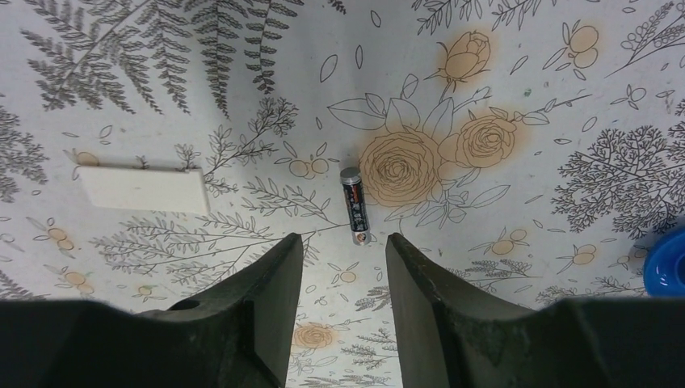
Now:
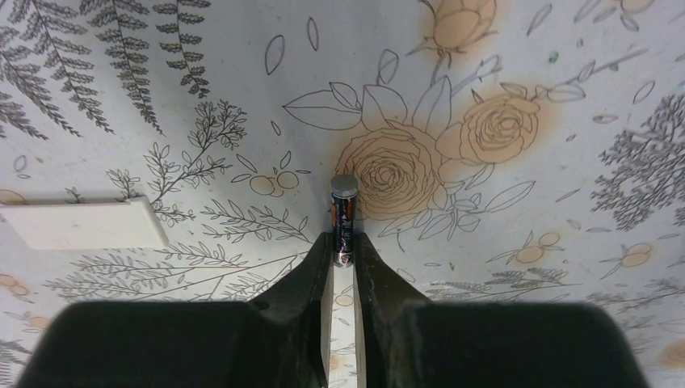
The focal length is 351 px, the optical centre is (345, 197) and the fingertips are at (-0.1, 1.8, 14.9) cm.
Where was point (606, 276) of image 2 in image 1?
[561, 271]
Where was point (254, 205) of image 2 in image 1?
[288, 184]
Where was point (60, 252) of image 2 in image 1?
[115, 212]
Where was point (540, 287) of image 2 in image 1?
[509, 277]
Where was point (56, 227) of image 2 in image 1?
[121, 188]
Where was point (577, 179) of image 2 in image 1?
[541, 187]
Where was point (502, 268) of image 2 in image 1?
[480, 257]
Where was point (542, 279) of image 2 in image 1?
[511, 270]
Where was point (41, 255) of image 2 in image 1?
[97, 213]
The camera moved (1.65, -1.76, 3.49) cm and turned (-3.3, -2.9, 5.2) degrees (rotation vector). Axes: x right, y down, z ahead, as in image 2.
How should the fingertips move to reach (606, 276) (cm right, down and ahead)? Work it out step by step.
Match in image 1: (561, 271)
Lens distortion: small
Without the rotation = (561, 271) rotated by (3.3, 2.9, -5.2) degrees = (589, 231)
Shift in y = 231 - 276 = -45 px
Pixels from centre = 231 - 197 = 34 px
Depth = (focal length · move down - pixels from centre · move ahead) / shift = (351 · (-1.76) - 34 · 3.49) / (-45) = (-617.76 - 118.66) / (-45) = -736.42 / (-45) = 16.4 cm
Right of the camera ≈ 12.4 cm
Down from the camera ≈ 3.7 cm
From the fingertips = (right, down, depth) - fingertips = (12.4, 3.7, 16.4) - (-0.1, 1.8, 14.9) = (12.5, 1.9, 1.5) cm
Between the fingers? no
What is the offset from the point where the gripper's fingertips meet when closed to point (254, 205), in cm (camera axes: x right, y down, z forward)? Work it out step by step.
Match in image 1: (288, 184)
Lens distortion: small
Without the rotation = (288, 184) rotated by (3.3, 2.9, -5.2) degrees = (304, 168)
Shift in x = 304 - 254 = 50 px
Pixels from centre = 304 - 345 = -41 px
Depth = (focal length · move right - pixels from centre · move ahead) / shift = (351 · 1.65 - (-41) · 3.49) / 50 = (579.15 - (-143.09)) / 50 = 722.24 / 50 = 14.4 cm
Right of the camera = (x - centre x) · depth / focal length = (254 - 345) · 14.4 / 351 = -3.7 cm
Down from the camera = (y - centre y) · depth / focal length = (205 - 197) · 14.4 / 351 = 0.3 cm
From the fingertips = (right, down, depth) - fingertips = (-3.7, 0.3, 14.4) - (-0.1, 1.8, 14.9) = (-3.6, -1.5, -0.5) cm
Between the fingers? maybe
